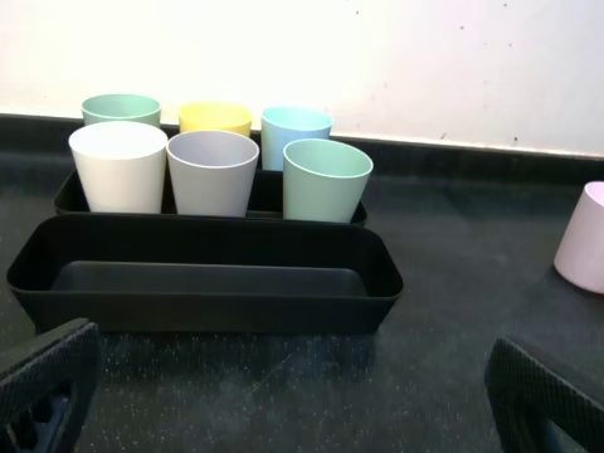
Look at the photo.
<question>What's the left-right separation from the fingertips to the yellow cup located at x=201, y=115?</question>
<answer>105 mm to the left</answer>
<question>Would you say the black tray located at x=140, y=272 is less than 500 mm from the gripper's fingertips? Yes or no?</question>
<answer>yes</answer>
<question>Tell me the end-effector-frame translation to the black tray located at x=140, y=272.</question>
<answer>122 mm to the left, 107 mm down and 202 mm forward</answer>
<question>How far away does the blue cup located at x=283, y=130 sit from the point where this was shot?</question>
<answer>424 mm</answer>
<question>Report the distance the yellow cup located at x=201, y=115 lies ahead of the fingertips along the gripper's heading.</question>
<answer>388 mm</answer>
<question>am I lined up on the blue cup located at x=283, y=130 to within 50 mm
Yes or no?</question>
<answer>yes</answer>
